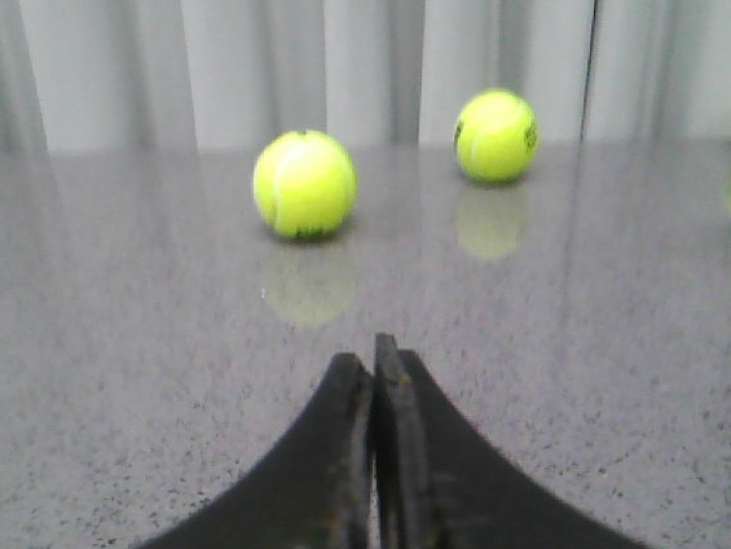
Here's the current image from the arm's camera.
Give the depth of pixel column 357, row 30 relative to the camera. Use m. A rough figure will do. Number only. 0.60
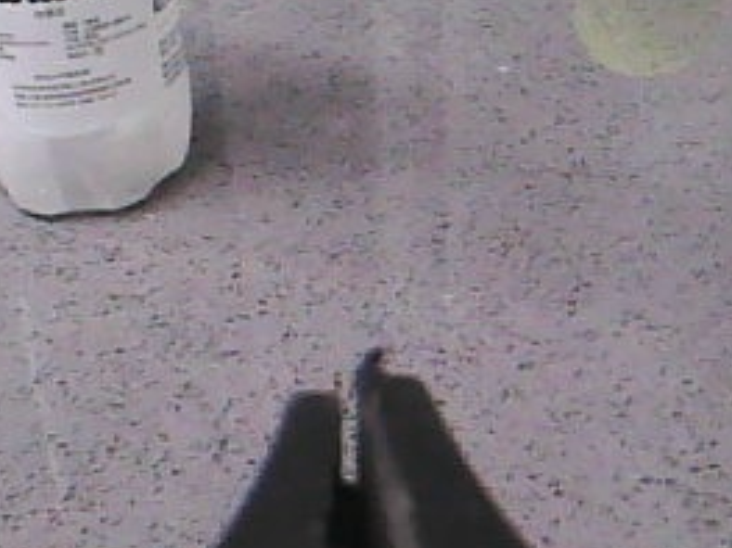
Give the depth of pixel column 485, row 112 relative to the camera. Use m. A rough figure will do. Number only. 0.51
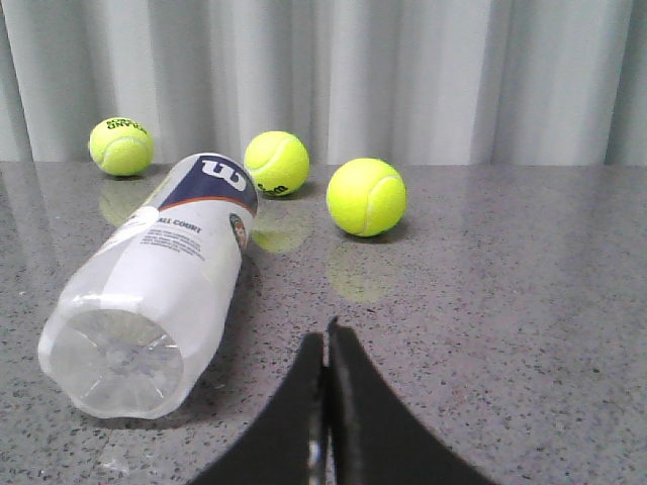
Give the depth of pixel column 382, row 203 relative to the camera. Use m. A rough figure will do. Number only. 0.41
